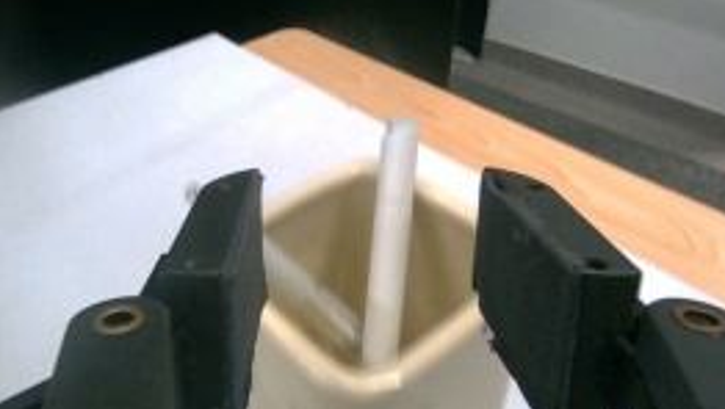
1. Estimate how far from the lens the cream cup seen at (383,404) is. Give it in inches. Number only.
6.0
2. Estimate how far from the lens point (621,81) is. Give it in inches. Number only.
63.5
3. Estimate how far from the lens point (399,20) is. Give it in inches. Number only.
50.9
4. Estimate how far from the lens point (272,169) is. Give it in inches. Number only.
15.9
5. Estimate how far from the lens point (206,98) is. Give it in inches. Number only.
18.8
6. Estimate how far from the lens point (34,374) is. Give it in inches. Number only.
10.8
